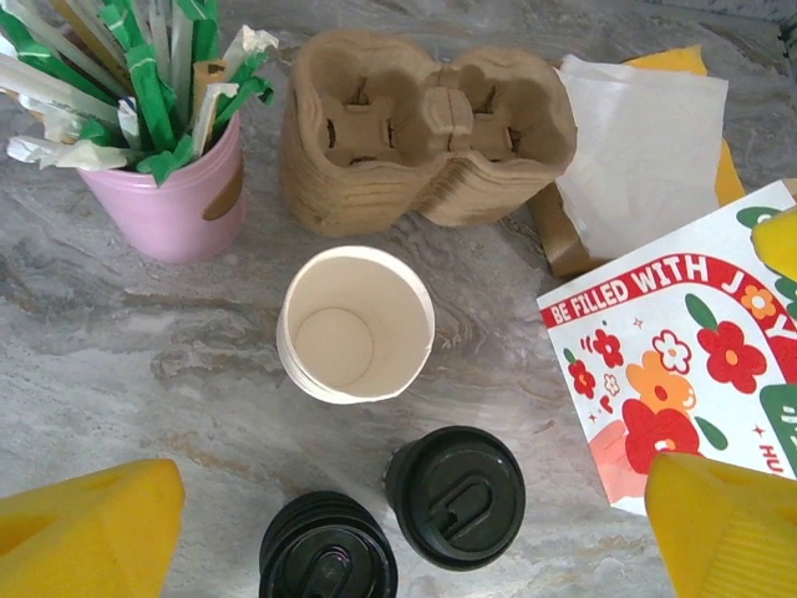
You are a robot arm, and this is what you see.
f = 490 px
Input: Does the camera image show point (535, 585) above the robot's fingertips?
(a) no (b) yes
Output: (a)
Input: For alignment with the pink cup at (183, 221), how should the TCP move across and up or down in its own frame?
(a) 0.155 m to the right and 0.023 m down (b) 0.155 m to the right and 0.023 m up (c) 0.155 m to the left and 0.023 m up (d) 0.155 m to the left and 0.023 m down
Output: (d)
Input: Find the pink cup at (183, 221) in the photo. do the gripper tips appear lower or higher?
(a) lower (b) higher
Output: (a)
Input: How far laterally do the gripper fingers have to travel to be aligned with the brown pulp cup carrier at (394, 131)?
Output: 0.013 m to the left.
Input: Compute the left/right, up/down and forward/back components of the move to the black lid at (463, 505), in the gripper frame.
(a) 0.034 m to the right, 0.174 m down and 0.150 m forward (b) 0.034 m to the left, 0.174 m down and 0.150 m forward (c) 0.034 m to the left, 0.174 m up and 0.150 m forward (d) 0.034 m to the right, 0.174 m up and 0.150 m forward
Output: (a)
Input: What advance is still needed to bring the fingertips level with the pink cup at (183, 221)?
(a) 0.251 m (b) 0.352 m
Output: (a)
